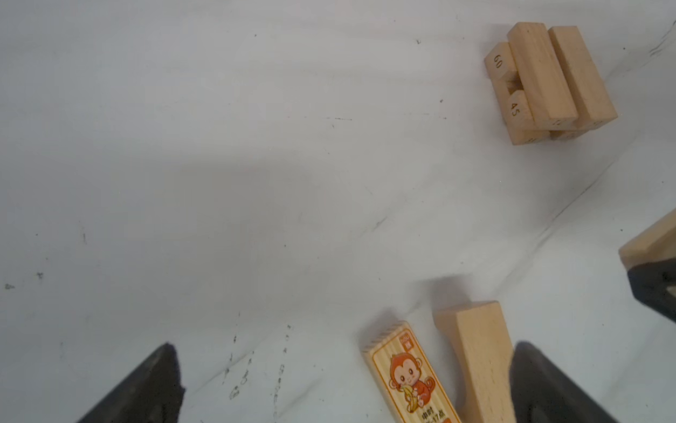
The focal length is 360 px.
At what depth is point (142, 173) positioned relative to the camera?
0.717 ft

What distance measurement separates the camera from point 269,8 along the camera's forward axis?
0.261m

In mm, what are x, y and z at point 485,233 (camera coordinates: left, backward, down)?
(-103, -255, 13)

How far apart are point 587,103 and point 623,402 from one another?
0.607ft

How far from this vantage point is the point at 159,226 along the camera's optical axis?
214 mm

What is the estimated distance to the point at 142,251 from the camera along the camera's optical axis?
21.0 cm

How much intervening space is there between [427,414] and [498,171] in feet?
0.522

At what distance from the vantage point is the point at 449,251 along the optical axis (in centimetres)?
24.7

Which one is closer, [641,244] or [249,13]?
[641,244]

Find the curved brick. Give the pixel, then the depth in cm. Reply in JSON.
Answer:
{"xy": [478, 371], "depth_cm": 20.3}

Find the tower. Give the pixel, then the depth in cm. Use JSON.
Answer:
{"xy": [549, 84], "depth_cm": 24.0}

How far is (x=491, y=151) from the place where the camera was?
27.1 centimetres

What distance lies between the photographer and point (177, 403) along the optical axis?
0.103 meters

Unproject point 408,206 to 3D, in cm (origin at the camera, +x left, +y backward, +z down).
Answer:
(-4.8, -24.8, -0.5)

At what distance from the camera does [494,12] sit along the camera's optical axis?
306mm

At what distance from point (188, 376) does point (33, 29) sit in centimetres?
22.2

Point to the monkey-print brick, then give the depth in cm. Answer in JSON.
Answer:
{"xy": [414, 396], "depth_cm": 20.8}

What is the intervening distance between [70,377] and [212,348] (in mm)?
66

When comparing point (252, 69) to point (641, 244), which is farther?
point (252, 69)

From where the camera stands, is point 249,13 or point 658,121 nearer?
point 249,13
